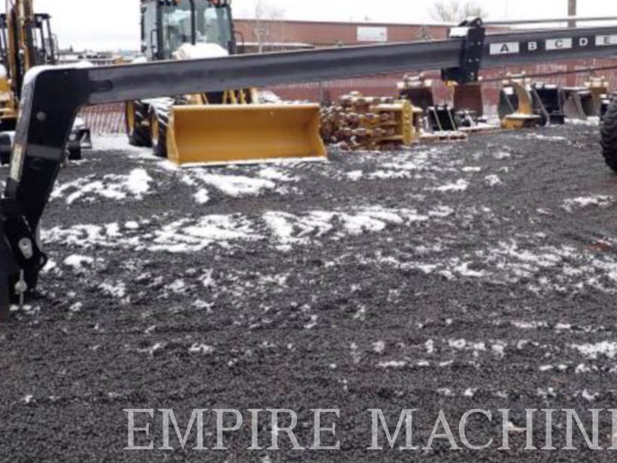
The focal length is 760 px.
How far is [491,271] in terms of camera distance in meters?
5.90

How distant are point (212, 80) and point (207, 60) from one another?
14 cm

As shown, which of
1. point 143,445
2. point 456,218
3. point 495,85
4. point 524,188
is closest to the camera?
point 143,445

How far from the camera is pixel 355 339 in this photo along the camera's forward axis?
181 inches

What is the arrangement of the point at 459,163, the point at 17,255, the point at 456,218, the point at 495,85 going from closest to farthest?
the point at 17,255 → the point at 456,218 → the point at 459,163 → the point at 495,85

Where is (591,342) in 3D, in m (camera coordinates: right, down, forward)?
(1.68, 0.66, 4.38)

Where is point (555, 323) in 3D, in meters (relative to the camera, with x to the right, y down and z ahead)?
(1.57, 0.59, 4.72)

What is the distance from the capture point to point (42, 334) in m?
4.88

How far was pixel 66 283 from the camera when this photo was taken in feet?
19.4

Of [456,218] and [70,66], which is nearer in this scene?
[70,66]

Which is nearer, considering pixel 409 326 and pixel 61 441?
pixel 61 441

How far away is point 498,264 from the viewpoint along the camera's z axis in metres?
6.09

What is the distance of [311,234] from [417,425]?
3.88 m

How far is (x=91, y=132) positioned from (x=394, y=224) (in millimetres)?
13353

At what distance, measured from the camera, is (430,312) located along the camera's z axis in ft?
16.6

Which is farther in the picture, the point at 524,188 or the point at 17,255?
the point at 524,188

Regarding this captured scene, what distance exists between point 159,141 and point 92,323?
846 centimetres

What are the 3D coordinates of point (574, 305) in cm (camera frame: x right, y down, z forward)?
(182, 51, 506)

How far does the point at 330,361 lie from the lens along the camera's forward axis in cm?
431

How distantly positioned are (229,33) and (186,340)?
11128 millimetres

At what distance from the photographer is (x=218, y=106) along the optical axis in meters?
12.0

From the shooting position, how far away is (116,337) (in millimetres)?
4822

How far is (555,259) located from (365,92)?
19183 millimetres
